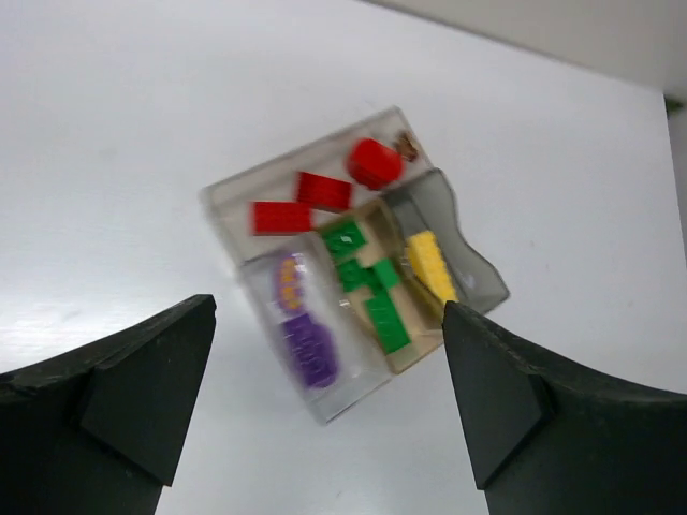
<question>depth of the spot at pixel (210, 318)
A rough figure will do.</question>
<answer>15 cm</answer>
<question>What's the distance to the spot at pixel (289, 193) from the camera position? A rough figure will do.</question>
<answer>46 cm</answer>
<question>need distance the spot at pixel (623, 394) to the spot at pixel (27, 176)
A rough figure will do.</question>
<answer>48 cm</answer>
<question>Given the spot at pixel (641, 339) and the spot at pixel (27, 176), return the one closer to the camera.</question>
<answer>The spot at pixel (27, 176)</answer>
<question>Guess how far the spot at pixel (9, 330) is from the lens. A rough figure will do.</question>
<answer>36 cm</answer>
